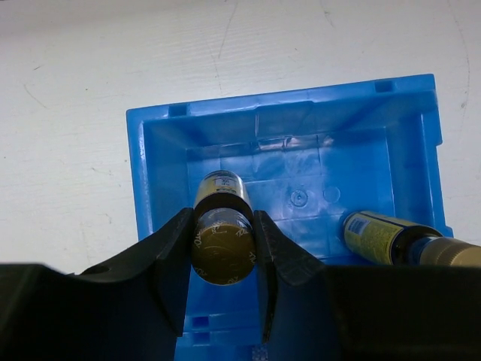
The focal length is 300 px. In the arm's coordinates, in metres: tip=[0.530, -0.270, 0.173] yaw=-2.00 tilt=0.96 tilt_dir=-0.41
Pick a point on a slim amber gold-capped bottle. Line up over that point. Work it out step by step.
Slim amber gold-capped bottle: pixel (221, 244)
Where the gripper would land: (224, 216)
Offset right in the picture ≈ 0.001 m
Offset up in the picture ≈ -0.009 m
Picture right, in the arm's axes = (cos(yaw), sin(yaw)) = (cos(-2.00), sin(-2.00)) = (-0.416, -0.909)
Picture up, in the arm's axes = (-sin(yaw), cos(yaw)) = (0.909, -0.416)
Move = offset right × picture right + offset up × picture up = 0.001 × (-0.416, -0.909) + (-0.009) × (0.909, -0.416) = (-0.009, 0.003) m
Target = tip + move = (0.530, -0.270) + (-0.009, 0.003) = (0.521, -0.267) m
Distance to move = √((-0.009)² + 0.003²) = 0.009 m
Lined up to begin with (within 0.02 m)? 0.009 < 0.02, so yes
